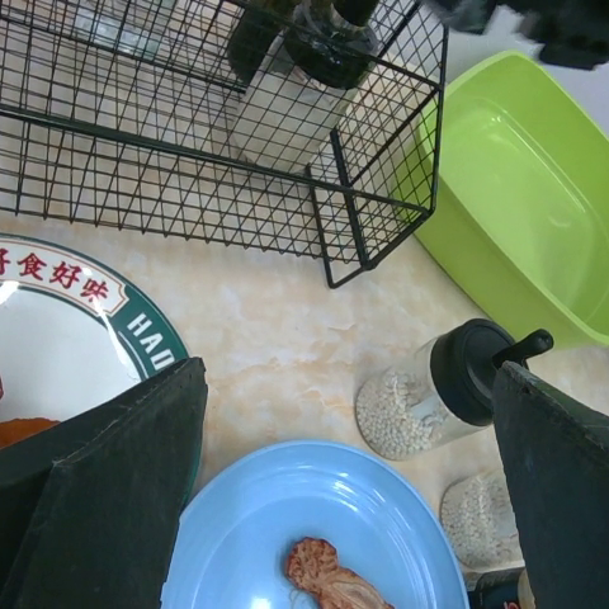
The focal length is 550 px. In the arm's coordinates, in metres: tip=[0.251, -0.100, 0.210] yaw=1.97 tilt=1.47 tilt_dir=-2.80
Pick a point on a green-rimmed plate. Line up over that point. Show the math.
Green-rimmed plate: at (60, 326)
Spot straight below the gripper: (149, 516)
Gap right in the image ≈ -0.070 m
Gap up in the image ≈ 0.090 m
Image right, in the arm's axes = (cos(yaw), sin(yaw)) = (cos(1.97), sin(1.97)) = (-0.389, 0.921)
Image up, in the arm's axes = (-sin(yaw), cos(yaw)) = (-0.921, -0.389)
Move = gap right × image right + gap up × image up = -0.070 × (-0.389, 0.921) + 0.090 × (-0.921, -0.389) = (-0.056, -0.099) m
Target = tip + move = (0.251, -0.100) + (-0.056, -0.099) = (0.195, -0.199) m
Length of the move = √((-0.056)² + (-0.099)²) = 0.114 m
Lined up before moving (within 0.02 m)? 0.114 ≥ 0.02, so no
